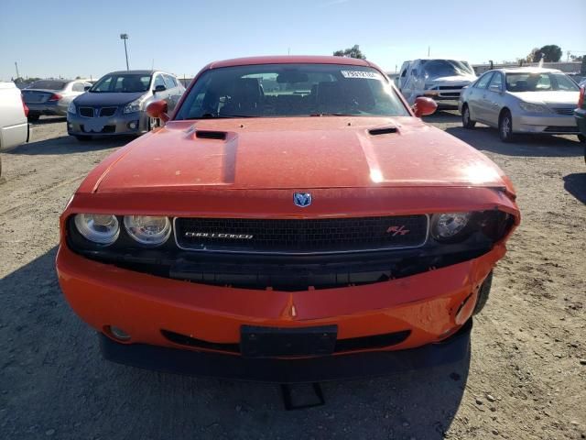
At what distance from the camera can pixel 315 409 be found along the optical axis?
6.70 feet

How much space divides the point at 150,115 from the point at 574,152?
770 centimetres

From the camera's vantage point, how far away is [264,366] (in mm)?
1824

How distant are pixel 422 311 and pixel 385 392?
0.63 m

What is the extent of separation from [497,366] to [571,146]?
8165 mm

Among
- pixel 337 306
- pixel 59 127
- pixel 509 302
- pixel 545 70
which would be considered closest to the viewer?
pixel 337 306

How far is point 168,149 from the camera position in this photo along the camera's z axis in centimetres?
224

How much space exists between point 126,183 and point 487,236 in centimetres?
153

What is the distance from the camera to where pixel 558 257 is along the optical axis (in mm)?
3613

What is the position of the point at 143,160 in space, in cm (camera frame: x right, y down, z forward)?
(-69, -27, 209)

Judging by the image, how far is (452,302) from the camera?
1.78m

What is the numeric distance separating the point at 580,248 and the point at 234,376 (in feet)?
10.9

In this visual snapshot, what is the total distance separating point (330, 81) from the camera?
3.32 metres

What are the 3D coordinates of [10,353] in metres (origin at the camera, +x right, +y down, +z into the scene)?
(-1.52, 0.72, 2.43)

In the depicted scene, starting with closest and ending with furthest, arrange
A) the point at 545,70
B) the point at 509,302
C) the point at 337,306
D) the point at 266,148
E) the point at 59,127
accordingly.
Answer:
the point at 337,306, the point at 266,148, the point at 509,302, the point at 545,70, the point at 59,127

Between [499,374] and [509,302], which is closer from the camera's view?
[499,374]

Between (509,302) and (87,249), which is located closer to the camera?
(87,249)

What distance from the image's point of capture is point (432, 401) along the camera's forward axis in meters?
2.08

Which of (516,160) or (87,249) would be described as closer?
(87,249)

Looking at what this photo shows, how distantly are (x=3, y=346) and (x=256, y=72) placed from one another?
241 centimetres

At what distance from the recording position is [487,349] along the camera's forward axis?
2.45 m

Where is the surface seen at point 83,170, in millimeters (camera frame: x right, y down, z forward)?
(-3202, -750, 6895)

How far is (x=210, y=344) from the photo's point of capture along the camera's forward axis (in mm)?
1842
